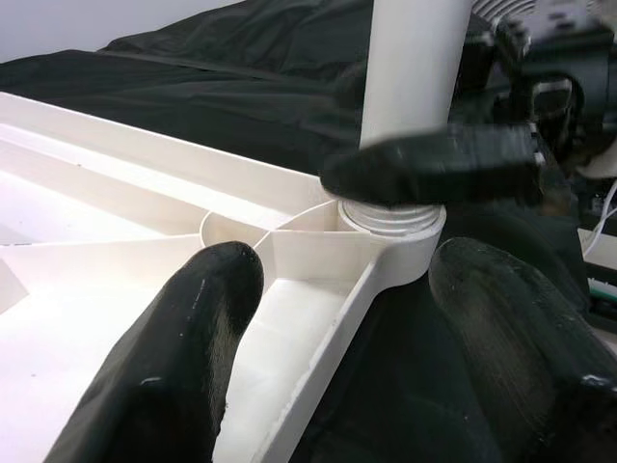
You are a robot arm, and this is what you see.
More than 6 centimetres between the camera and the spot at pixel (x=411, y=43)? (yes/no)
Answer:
Yes
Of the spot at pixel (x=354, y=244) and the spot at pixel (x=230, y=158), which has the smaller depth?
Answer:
The spot at pixel (x=354, y=244)
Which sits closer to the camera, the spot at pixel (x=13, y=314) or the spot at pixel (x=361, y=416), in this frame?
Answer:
The spot at pixel (x=361, y=416)
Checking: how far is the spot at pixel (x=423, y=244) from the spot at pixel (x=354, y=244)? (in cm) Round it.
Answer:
3 centimetres
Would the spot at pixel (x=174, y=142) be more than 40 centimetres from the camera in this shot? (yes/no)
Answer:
No
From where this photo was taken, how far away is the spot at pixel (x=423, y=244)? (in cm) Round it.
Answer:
19 centimetres
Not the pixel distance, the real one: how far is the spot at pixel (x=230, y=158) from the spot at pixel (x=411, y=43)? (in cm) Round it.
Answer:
12 centimetres
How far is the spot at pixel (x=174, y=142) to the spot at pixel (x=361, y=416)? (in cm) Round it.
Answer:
19 centimetres
